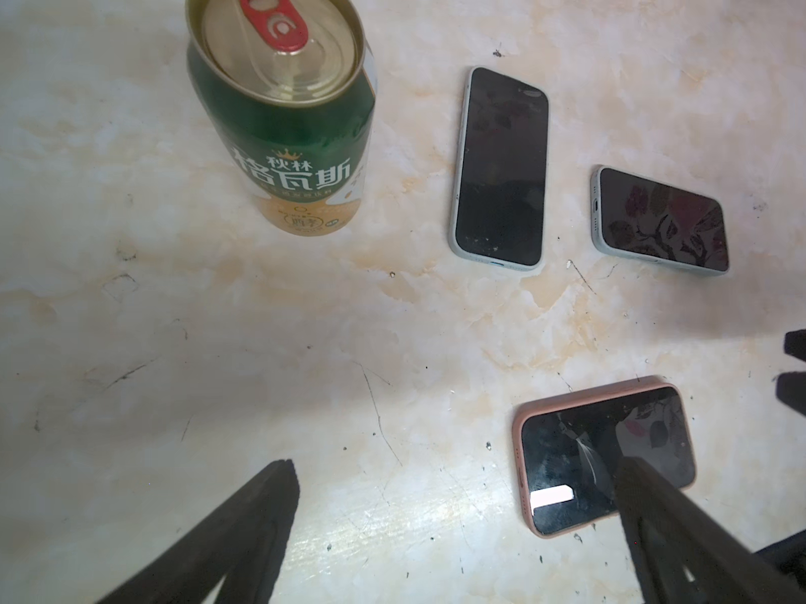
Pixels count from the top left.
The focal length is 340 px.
<question>Would a gripper nudging the pink-cased phone straight to the image's closest side edge push it left or right? Answer in JSON.</question>
<answer>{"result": "right"}</answer>
<question>Compared with the spot now at the image centre, does the pink-cased phone slip out of the picture later or earlier when the camera turns right? Answer in JSON.</question>
<answer>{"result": "later"}</answer>
